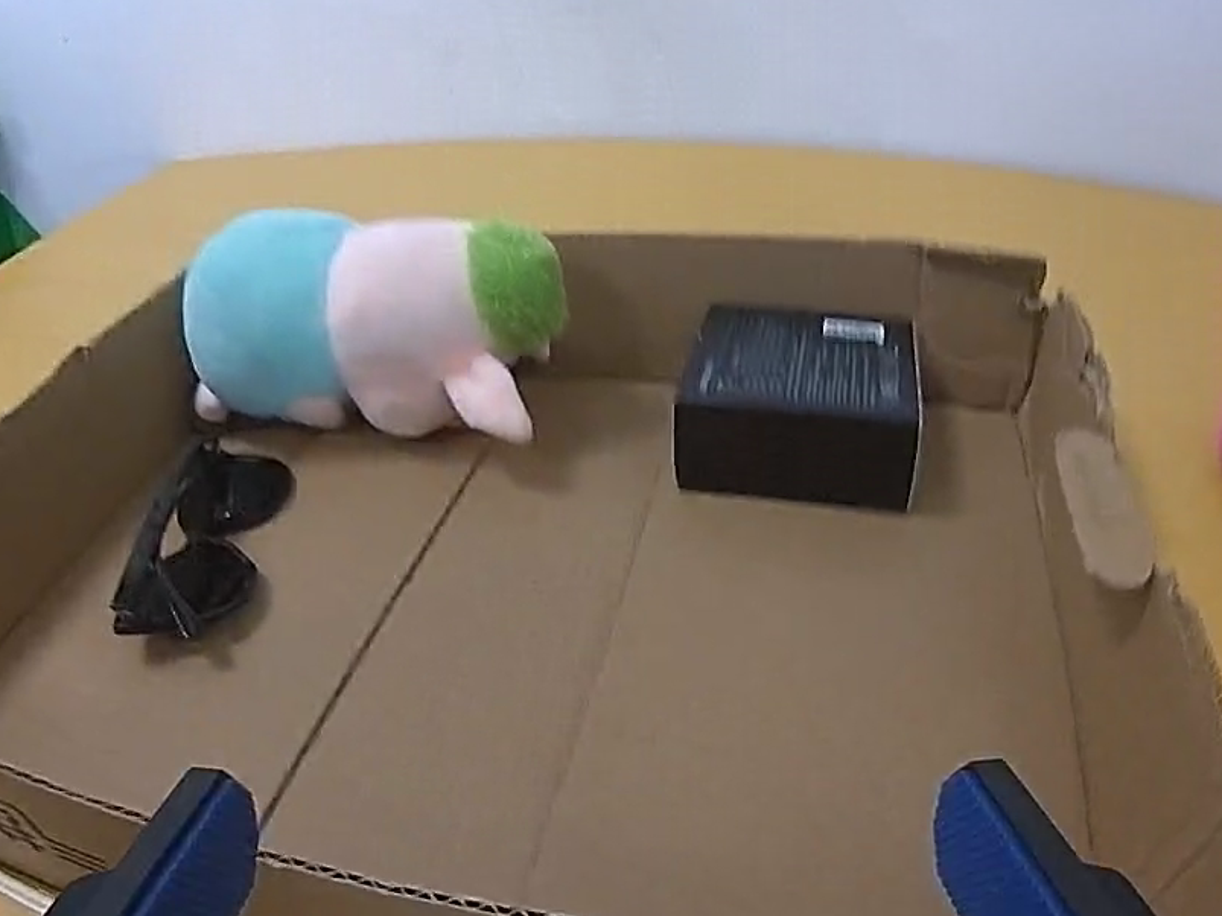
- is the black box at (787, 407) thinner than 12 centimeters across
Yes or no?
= yes
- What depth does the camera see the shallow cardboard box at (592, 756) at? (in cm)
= 28.9
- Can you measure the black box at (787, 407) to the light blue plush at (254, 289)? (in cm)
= 23.7
